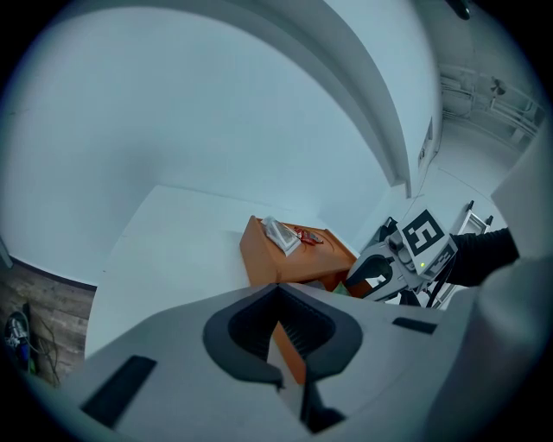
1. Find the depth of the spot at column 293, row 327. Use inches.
Measured from the camera, the spot at column 293, row 327 is 3.2 in away.
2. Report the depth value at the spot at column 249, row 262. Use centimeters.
From the viewpoint of this photo, the spot at column 249, row 262 is 22.7 cm away.
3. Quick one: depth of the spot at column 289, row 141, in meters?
The spot at column 289, row 141 sits 0.466 m from the camera.
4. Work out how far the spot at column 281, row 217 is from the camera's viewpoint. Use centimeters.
The z-distance from the camera to the spot at column 281, row 217 is 53.7 cm.
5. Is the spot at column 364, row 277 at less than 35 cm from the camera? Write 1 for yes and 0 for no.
1
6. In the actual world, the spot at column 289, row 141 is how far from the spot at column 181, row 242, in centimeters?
distance from the spot at column 289, row 141 to the spot at column 181, row 242 is roughly 49.3 cm
